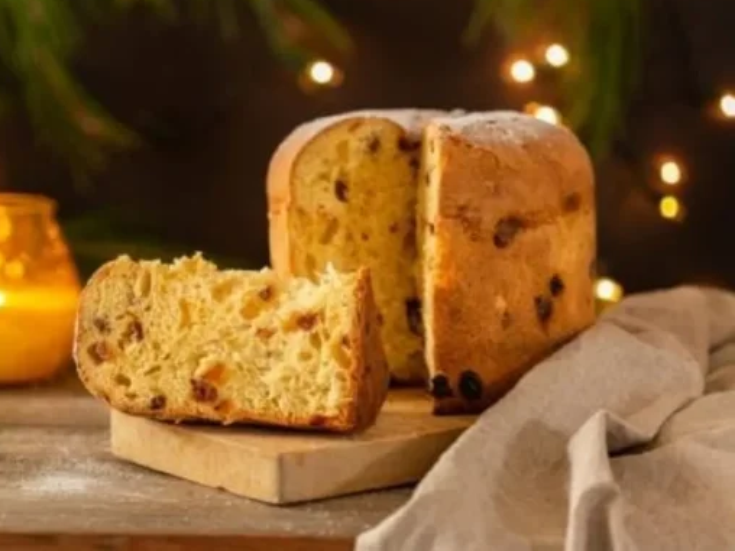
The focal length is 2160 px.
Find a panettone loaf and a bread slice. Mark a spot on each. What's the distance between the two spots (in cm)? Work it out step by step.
Panettone loaf: pixel (462, 237), depth ≈ 103.4 cm
Bread slice: pixel (230, 344), depth ≈ 99.7 cm
Gap in the image plane ≈ 12.0 cm
Depth gap = 103.4 − 99.7 = 3.7 cm
Straight-line distance = √(gap in the image plane² + depth gap²) = √(12.0² + 3.7²) = 12.6 cm
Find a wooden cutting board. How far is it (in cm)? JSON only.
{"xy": [292, 453], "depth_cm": 94.9}
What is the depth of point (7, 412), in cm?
110.4
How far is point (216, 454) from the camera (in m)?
0.970
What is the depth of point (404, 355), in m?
1.110
